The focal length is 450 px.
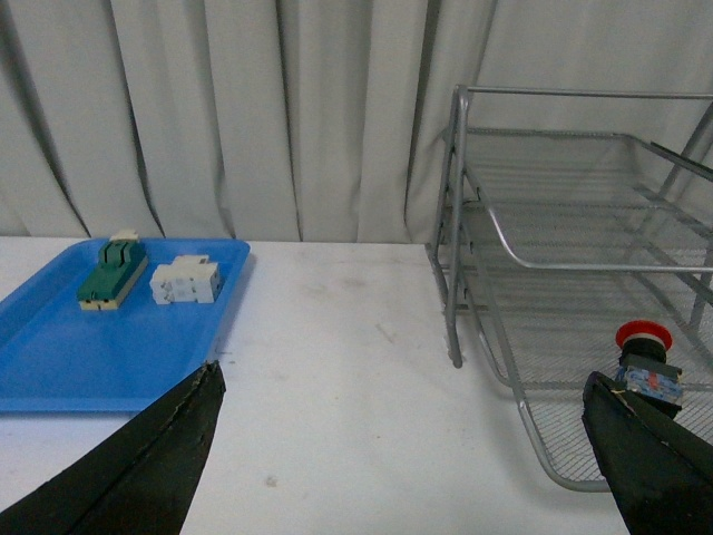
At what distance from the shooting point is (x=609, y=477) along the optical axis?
3.51 inches

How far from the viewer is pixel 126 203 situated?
68.0 centimetres

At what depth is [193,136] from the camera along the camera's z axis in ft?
2.03

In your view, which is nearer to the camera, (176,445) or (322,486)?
(176,445)

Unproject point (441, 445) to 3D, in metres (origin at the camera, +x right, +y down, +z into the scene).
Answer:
(0.077, 0.154, 0.399)

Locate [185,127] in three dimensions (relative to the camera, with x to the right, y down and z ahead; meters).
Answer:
(-0.236, -0.202, 0.612)

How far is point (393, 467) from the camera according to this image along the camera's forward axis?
0.38m

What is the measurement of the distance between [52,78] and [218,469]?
54.9 centimetres

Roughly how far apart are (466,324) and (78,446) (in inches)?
16.70

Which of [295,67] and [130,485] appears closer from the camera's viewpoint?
[130,485]

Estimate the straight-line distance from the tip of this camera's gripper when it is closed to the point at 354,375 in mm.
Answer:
383

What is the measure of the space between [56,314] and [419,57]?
561 millimetres

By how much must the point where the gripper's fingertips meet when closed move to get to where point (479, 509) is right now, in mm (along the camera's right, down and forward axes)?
(89, 165, 247)

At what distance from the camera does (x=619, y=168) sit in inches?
25.49

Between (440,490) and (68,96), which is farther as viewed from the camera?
(68,96)

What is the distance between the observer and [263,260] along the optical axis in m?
0.69

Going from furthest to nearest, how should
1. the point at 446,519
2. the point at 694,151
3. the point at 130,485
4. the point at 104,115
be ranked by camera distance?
the point at 104,115 > the point at 694,151 > the point at 446,519 > the point at 130,485

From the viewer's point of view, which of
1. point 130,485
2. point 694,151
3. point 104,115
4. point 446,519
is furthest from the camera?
point 104,115

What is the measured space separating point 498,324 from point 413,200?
1.096 feet

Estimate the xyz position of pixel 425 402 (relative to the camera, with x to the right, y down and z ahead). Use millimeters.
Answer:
(68, 128, 441)

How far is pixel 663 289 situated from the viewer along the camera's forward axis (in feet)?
1.95

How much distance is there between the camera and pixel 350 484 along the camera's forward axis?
365 millimetres

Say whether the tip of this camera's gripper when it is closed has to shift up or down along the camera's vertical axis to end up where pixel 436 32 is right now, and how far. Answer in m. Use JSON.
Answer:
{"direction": "up", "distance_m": 0.325}

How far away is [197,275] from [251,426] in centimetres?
21.8

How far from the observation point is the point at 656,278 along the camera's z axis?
61.7 cm

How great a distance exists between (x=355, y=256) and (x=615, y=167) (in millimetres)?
407

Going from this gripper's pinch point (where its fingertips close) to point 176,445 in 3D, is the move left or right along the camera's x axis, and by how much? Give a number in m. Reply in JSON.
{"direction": "left", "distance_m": 0.041}
